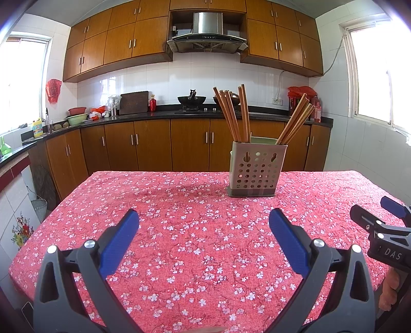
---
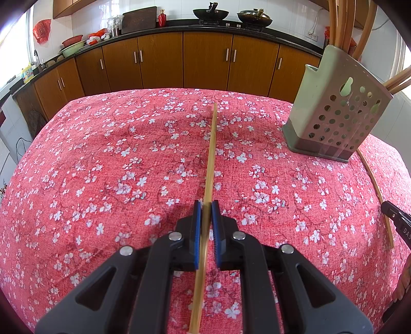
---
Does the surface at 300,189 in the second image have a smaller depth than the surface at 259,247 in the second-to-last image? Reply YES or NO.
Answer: YES.
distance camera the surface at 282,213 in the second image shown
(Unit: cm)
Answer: 12.3 cm.
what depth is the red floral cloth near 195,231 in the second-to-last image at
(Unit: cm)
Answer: 27.0 cm.
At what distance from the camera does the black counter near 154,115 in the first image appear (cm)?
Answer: 141.3 cm.
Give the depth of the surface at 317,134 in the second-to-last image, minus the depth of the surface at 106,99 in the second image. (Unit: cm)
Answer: 121.9 cm.
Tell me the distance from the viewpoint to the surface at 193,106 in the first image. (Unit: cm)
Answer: 157.0 cm.
